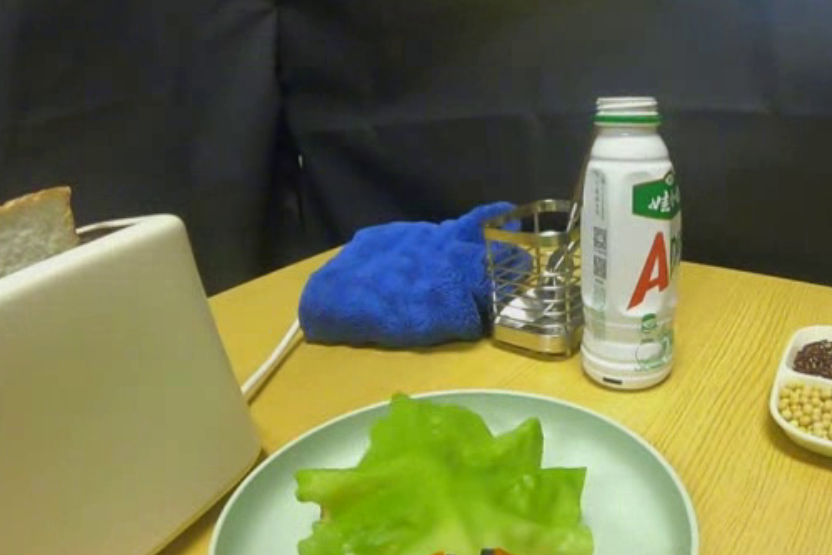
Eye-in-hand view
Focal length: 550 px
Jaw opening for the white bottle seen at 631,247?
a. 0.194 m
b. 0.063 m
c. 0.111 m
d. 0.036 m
b. 0.063 m

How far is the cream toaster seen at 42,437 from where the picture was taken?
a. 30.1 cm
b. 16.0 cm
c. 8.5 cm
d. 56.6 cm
b. 16.0 cm

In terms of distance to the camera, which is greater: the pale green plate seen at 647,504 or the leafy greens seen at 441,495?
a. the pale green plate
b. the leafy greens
a. the pale green plate

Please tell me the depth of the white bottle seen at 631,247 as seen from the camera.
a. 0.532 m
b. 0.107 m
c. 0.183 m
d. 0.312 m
d. 0.312 m

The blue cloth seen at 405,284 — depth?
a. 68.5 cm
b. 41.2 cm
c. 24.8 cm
b. 41.2 cm

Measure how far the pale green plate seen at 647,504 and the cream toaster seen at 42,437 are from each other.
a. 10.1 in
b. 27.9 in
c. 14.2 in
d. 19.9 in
a. 10.1 in

